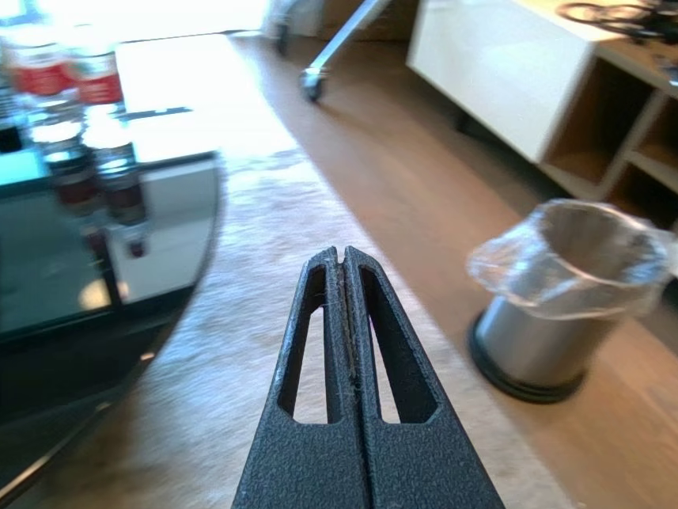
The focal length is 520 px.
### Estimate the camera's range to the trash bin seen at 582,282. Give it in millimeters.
735 mm from the camera.

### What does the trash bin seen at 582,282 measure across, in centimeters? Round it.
I'd say 24 cm.

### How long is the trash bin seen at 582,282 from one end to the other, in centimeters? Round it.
36 cm.

